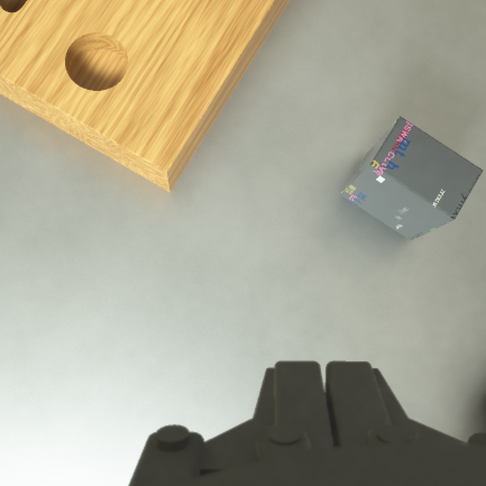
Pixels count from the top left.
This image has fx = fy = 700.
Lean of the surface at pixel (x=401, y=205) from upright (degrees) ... 0
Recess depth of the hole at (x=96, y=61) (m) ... 0.019
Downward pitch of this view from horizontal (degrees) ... 81
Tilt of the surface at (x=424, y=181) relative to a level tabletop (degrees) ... 0
